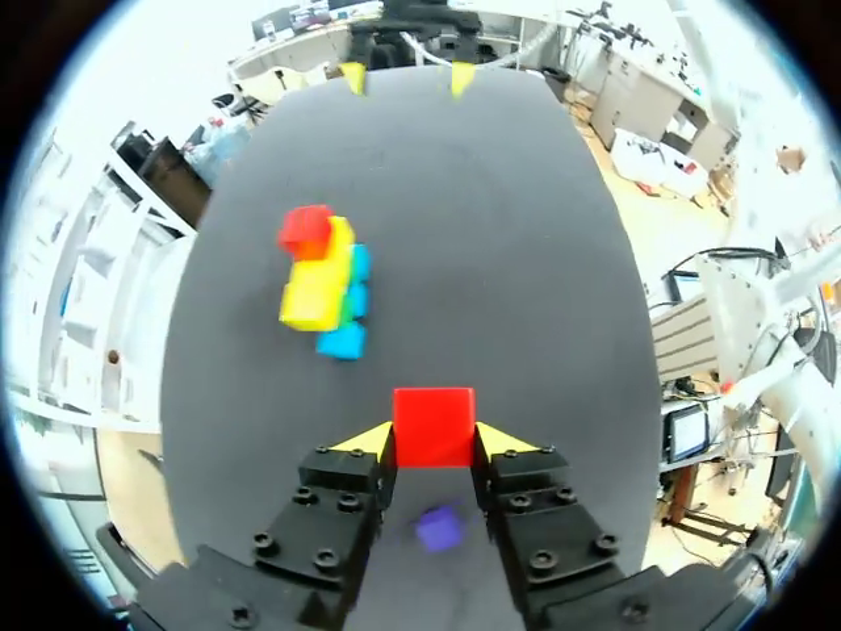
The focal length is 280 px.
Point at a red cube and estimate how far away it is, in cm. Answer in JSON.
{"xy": [434, 420], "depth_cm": 10.0}
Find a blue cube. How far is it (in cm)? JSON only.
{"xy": [360, 266], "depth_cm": 26.8}
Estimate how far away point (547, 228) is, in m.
0.301
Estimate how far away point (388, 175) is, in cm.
33.5
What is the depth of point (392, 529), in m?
0.213
